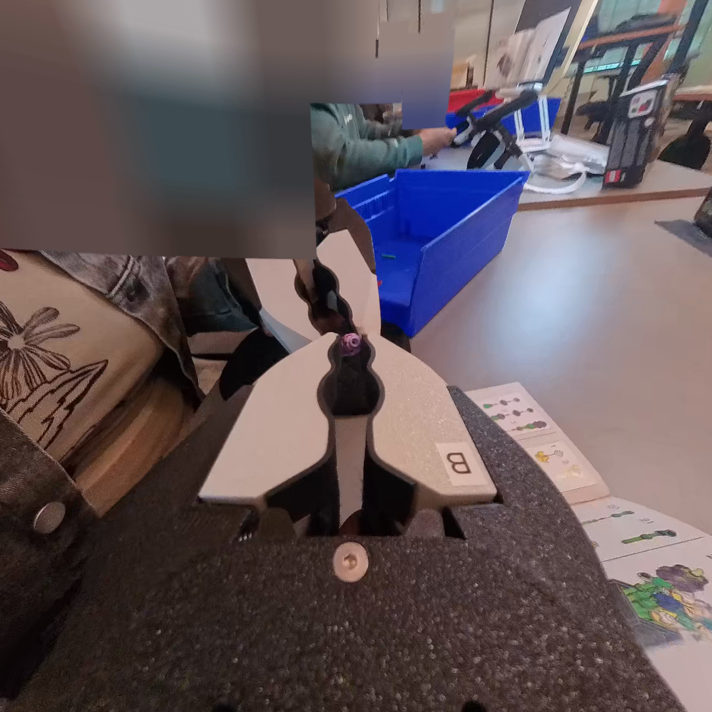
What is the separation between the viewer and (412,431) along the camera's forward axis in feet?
0.260

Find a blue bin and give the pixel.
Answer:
(444,231)

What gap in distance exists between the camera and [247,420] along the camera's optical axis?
82mm

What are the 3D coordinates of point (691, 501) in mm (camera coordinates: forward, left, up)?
(174, -195, -85)

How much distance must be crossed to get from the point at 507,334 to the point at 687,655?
9.81 inches

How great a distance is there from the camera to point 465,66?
2.286m

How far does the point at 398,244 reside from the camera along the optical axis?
20.50 inches

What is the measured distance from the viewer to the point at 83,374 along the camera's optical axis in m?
0.200

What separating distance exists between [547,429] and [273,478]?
219 millimetres

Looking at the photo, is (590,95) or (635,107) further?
(590,95)

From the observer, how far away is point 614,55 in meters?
3.211

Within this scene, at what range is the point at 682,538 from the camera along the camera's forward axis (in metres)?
0.134

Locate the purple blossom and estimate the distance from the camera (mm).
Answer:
(350,343), 141 mm

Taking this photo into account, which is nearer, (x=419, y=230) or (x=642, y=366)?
(x=642, y=366)

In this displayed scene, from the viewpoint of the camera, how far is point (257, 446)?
7.5 centimetres

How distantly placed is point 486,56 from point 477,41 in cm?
25.9

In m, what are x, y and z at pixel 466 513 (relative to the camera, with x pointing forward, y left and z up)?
(0.062, -0.023, -0.032)

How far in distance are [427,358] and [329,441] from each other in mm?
232

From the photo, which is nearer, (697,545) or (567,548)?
(567,548)
